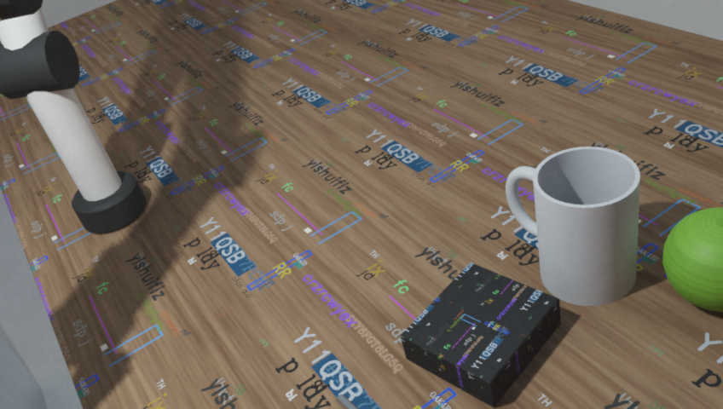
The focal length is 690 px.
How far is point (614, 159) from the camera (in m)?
0.495
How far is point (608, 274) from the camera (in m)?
0.489
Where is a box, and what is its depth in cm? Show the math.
Pixel: (482, 332)
Edges: (441, 378), (517, 282)
Span in the image = √((517 − 441)² + (378 − 282)²) = 122 px
Actual span ≈ 9.0 cm
Depth = focal length × actual span / span in the image = 690 × 9.0 / 122 = 50.9 cm
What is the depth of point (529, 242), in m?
0.576
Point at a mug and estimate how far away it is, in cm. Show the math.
Pixel: (584, 234)
Edges: (572, 148), (572, 303)
Span in the image = 303 − 148 = 155 px
Actual span ≈ 11.5 cm
Depth = focal length × actual span / span in the image = 690 × 11.5 / 155 = 51.2 cm
